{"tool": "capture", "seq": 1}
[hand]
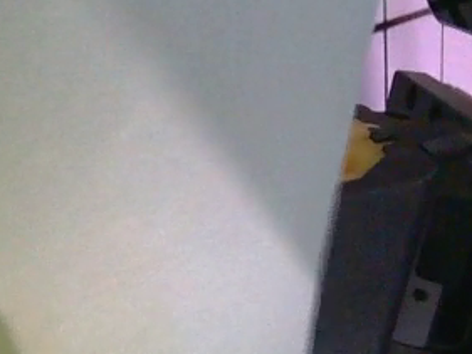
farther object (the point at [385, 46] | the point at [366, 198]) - The point at [385, 46]
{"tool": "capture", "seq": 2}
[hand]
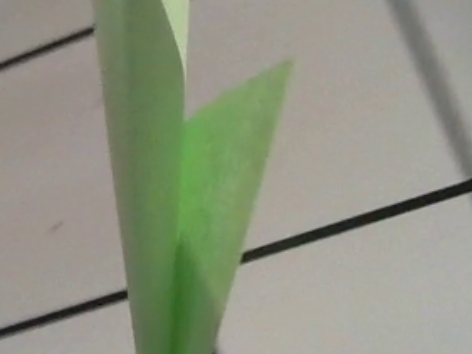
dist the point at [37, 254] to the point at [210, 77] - 9.1 cm
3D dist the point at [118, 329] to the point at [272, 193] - 7.2 cm
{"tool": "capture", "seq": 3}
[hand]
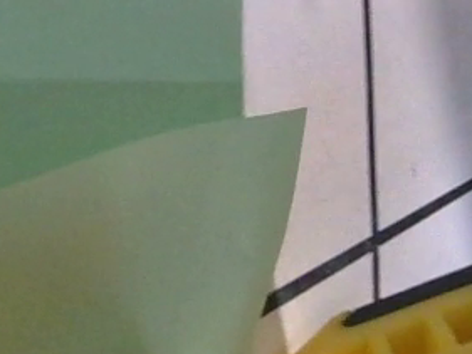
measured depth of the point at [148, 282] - 10.4 cm
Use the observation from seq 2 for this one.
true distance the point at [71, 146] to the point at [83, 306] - 5.9 cm
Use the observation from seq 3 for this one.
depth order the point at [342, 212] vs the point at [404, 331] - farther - The point at [342, 212]
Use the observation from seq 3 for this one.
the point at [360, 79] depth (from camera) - 15.9 cm
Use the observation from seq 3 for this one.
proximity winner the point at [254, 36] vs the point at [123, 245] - The point at [123, 245]
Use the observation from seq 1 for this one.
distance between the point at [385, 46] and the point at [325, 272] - 20.7 cm
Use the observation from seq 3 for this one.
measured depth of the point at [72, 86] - 9.0 cm
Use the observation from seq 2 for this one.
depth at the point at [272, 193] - 23.5 cm
